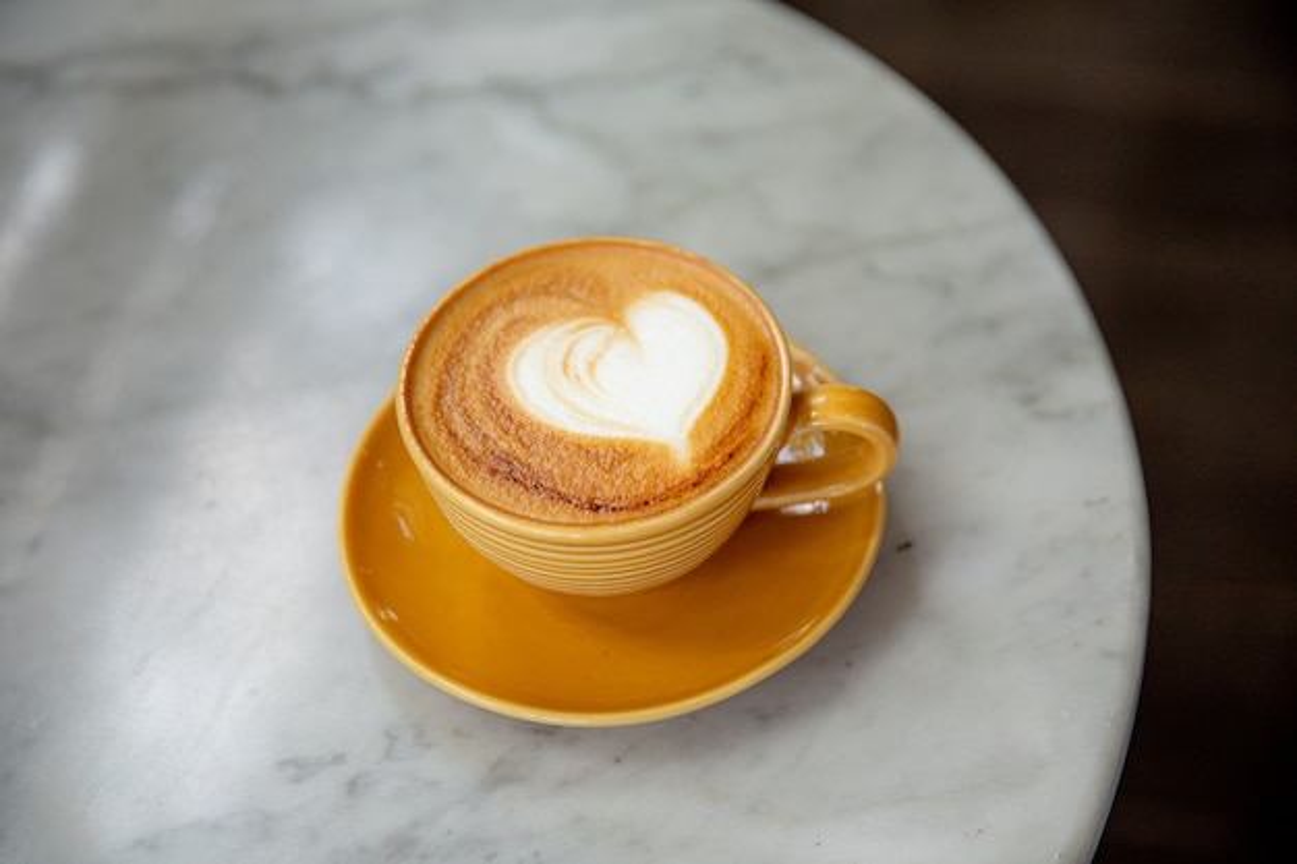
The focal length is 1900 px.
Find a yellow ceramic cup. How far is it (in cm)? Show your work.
Pixel: (695, 529)
Endpoints: (450, 521), (898, 434)
Size in the image = √((898 − 450)² + (521 − 434)²) = 456 px
Actual size ≈ 11.9 cm
Depth = focal length × actual size / size in the image = 1900 × 11.9 / 456 = 49.6 cm
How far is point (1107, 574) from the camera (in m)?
0.533
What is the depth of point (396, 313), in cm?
61.7
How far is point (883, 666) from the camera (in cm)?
52.0
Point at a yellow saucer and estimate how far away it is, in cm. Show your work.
Pixel: (589, 632)
Endpoints: (349, 583), (833, 620)
Size in the image = √((833 − 349)² + (620 − 583)²) = 485 px
Actual size ≈ 13.2 cm
Depth = focal length × actual size / size in the image = 1900 × 13.2 / 485 = 51.7 cm
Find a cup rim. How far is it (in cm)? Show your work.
Pixel: (595, 529)
Endpoints: (400, 429), (790, 405)
Size in the image = √((790 − 400)² + (429 − 405)²) = 391 px
Actual size ≈ 9.8 cm
Depth = focal length × actual size / size in the image = 1900 × 9.8 / 391 = 47.6 cm
